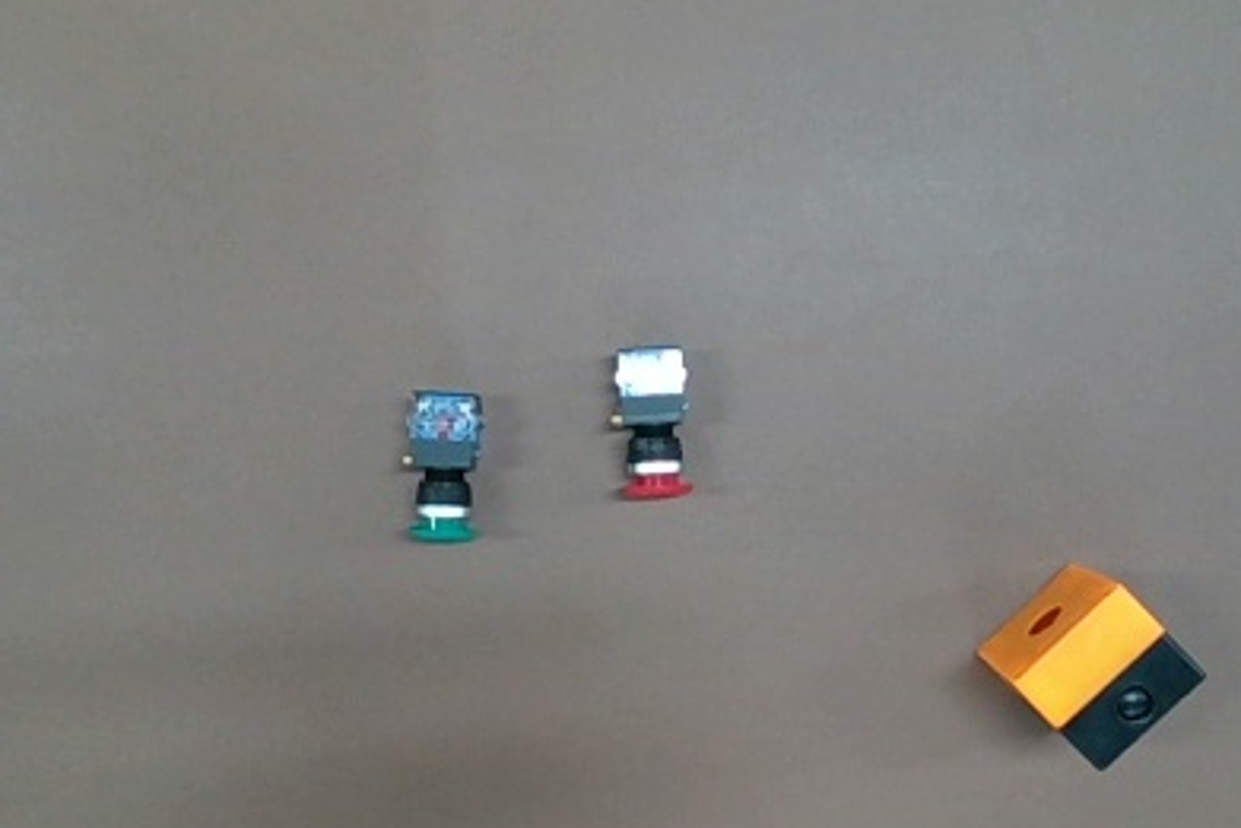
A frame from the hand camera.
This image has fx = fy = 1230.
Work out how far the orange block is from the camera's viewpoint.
It's about 60.2 cm away.
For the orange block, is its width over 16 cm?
no
